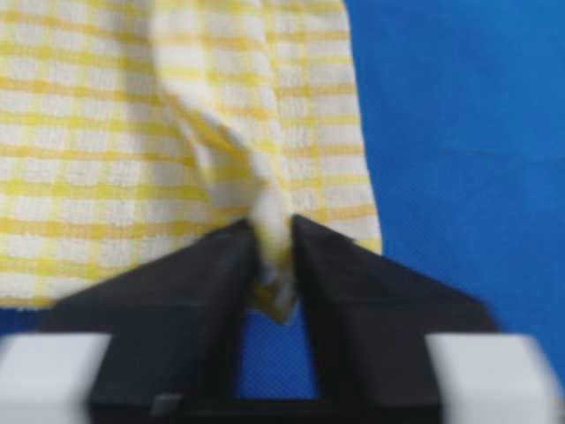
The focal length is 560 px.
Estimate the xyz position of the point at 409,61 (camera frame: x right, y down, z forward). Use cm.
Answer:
(5.6, -6.0, 23.0)

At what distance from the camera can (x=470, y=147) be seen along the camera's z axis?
0.21 m

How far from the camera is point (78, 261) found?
16.9 cm

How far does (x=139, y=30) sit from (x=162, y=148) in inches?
1.65

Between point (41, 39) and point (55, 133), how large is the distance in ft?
0.11

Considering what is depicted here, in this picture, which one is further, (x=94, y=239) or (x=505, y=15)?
(x=505, y=15)

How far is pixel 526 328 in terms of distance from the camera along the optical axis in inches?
7.38

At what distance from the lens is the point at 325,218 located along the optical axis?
0.587 ft

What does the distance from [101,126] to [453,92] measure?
0.14 metres

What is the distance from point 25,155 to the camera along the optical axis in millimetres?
176

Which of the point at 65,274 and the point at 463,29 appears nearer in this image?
the point at 65,274

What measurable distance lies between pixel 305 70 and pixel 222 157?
4.6 centimetres

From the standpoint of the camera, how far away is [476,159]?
213mm

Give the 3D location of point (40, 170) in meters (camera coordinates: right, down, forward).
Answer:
(-0.073, -0.012, 0.175)

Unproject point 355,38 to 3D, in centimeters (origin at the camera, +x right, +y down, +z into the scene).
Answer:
(3.4, -6.9, 22.8)

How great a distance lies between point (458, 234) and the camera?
0.654ft

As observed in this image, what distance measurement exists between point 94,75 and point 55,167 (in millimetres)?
33

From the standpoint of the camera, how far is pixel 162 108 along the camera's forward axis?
0.18 m

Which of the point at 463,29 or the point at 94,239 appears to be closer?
the point at 94,239

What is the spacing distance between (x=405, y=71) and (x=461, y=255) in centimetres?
8.0

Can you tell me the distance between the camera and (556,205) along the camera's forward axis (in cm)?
21.0
